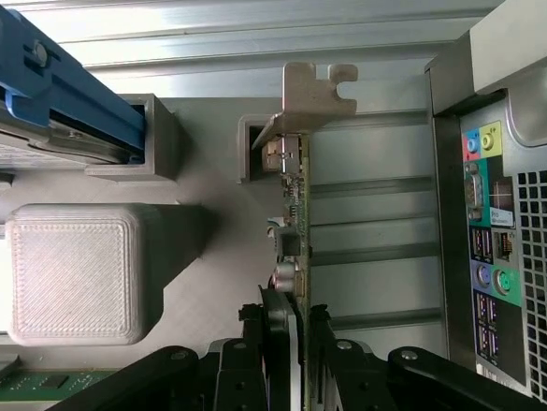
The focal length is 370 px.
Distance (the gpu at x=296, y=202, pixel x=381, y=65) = 12.2 centimeters.
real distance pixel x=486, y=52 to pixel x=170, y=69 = 16.2 centimeters.
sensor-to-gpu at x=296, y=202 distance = 14.8 centimeters.
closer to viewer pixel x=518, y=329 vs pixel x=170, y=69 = Pixel x=518, y=329.
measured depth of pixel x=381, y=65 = 21.9 centimeters.
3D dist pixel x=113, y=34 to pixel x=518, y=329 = 26.5 centimeters.
